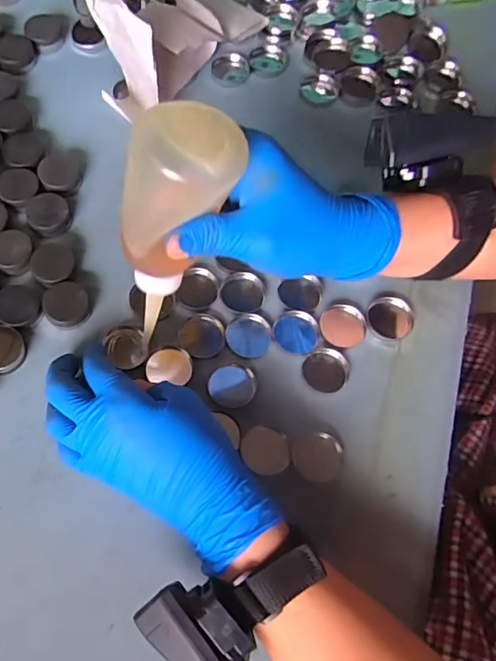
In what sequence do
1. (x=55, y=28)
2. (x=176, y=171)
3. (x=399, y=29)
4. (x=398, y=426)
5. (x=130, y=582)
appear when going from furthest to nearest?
1. (x=399, y=29)
2. (x=55, y=28)
3. (x=398, y=426)
4. (x=130, y=582)
5. (x=176, y=171)

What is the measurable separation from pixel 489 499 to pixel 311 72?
404mm

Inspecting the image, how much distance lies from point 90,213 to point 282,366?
194 mm

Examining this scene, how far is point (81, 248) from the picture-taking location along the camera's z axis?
0.387 m

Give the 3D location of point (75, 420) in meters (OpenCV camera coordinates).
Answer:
(-0.104, 0.054, 0.282)

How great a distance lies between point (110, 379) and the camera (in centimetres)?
28.7

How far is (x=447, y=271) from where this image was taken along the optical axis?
0.367 metres

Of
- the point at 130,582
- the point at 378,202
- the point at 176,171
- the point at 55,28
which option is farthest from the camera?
the point at 55,28

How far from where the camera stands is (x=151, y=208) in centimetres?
24.4

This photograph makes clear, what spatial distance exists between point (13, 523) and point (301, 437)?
0.661 feet

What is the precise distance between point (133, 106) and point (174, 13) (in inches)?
3.52

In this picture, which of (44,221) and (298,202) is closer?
(298,202)

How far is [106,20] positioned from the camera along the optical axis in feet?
1.393

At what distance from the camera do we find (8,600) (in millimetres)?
268

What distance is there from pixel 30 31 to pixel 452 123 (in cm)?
37.3

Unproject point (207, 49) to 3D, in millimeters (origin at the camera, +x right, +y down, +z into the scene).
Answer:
(-42, -242, 478)

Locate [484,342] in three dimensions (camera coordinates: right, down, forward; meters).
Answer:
(0.210, 0.017, 0.502)

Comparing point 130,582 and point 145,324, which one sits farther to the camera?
point 145,324

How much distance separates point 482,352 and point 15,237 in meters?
0.416

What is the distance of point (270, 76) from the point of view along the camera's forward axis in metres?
0.504

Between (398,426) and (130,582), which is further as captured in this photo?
(398,426)

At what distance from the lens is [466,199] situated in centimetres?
33.6

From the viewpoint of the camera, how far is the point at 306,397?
36.2 centimetres
